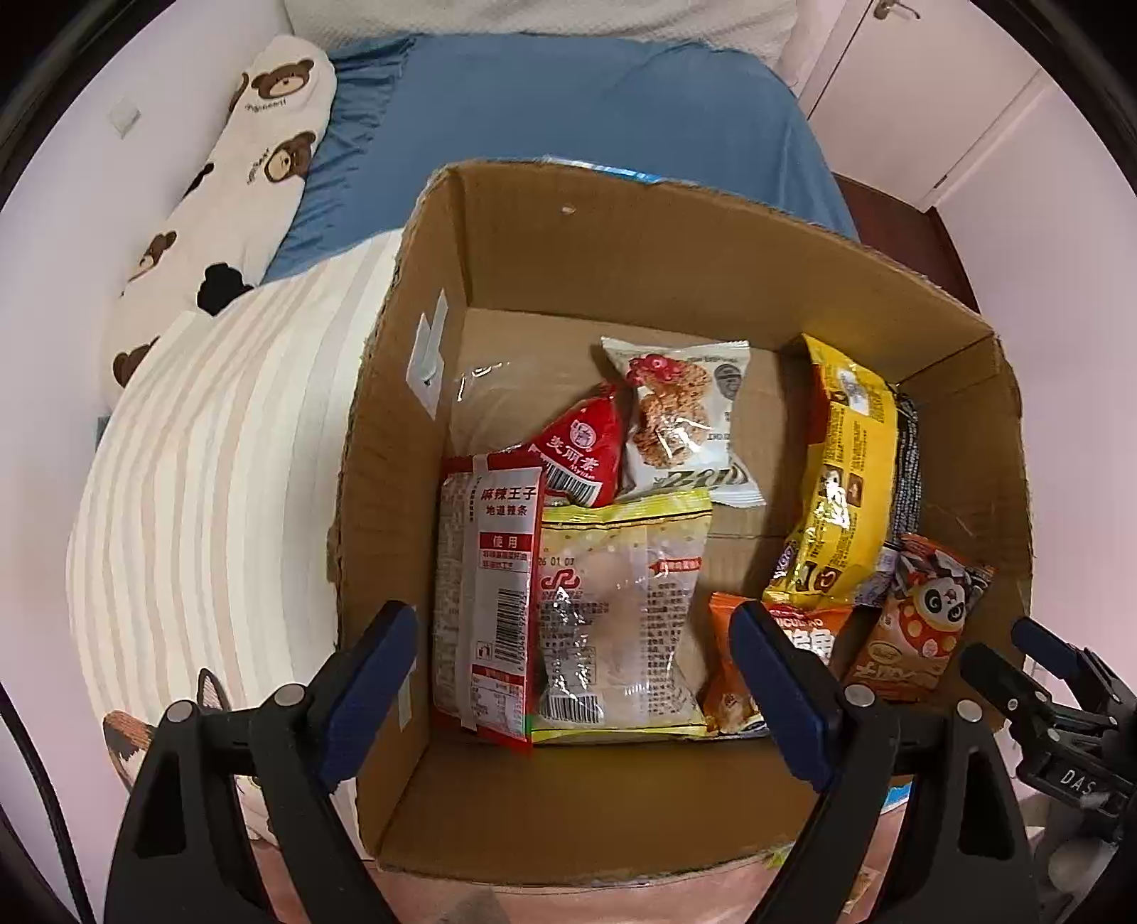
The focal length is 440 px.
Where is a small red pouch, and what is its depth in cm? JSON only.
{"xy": [580, 448], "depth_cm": 19.1}
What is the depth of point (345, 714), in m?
0.066
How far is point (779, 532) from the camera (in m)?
0.231
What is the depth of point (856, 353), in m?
0.230
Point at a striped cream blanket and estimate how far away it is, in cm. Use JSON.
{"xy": [214, 463], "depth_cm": 19.9}
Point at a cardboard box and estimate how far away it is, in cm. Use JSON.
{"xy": [590, 804], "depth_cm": 14.2}
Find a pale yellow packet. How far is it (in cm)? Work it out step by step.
Pixel: (622, 612)
Edges: (538, 615), (688, 617)
Size in pixels = √((688 − 538)² + (617 − 615)²) = 150 px
Actual size ≈ 6.3 cm
Distance from the camera = focal length × actual size ÷ size in pixels = 440 × 6.3 ÷ 150 = 18.5 cm
